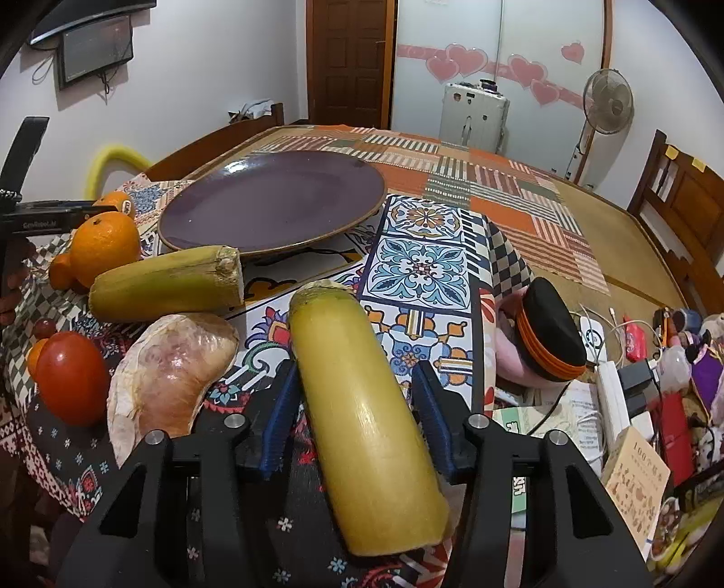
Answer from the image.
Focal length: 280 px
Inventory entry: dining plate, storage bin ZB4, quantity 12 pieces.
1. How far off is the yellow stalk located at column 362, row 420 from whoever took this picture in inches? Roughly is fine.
3
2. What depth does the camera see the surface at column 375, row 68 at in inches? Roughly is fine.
73
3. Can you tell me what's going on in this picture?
A black gripper is reaching over a table spread with patterned cloths, where fruit, thick yellow-green stalks and a large dark plate are laid out, with a door and a fan in the room behind.
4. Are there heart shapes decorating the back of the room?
Yes, pink hearts.
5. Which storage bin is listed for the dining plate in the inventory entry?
The dining plate is listed in storage bin ZB4.
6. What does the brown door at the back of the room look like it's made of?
It looks like it's made of wood.
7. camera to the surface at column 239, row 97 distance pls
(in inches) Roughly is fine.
59
